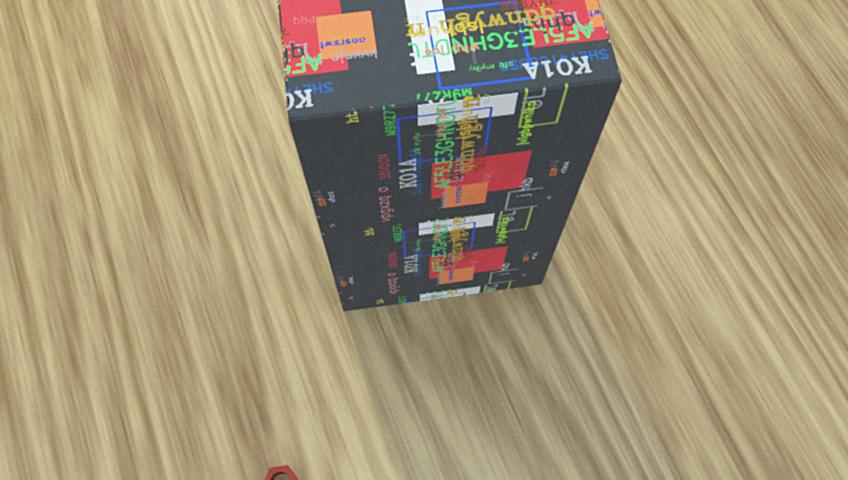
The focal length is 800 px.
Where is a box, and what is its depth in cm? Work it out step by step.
Position in the image: (444, 136)
Opposite edges: (299, 157), (602, 129)
Size in pixels = sqrt((602 - 299)^2 + (157 - 129)^2) = 304 px
Actual size: about 9.3 cm
Distance = focal length * actual size / size in pixels = 800 * 9.3 / 304 = 24.5 cm
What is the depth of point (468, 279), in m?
0.35
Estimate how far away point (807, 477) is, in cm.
34.1
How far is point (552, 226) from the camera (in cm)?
31.2
